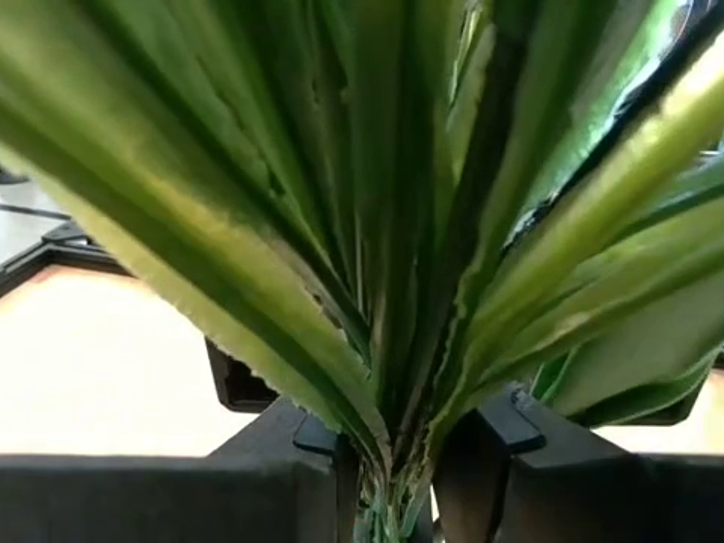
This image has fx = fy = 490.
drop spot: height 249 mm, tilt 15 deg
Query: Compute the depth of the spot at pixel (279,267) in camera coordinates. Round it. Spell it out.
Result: seven centimetres
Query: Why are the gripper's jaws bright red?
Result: They aren't red; they're black.
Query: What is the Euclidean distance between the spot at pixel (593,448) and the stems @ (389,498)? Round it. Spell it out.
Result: four centimetres
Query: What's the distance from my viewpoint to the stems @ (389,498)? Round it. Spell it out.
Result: eight centimetres
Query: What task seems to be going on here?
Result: The robot seems to be picking up or moving a leafy green bunch.
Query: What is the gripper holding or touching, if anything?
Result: The gripper is holding a bunch of long green leaves by the base.
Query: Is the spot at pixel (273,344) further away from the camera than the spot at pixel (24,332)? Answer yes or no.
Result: no
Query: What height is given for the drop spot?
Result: 249 mm
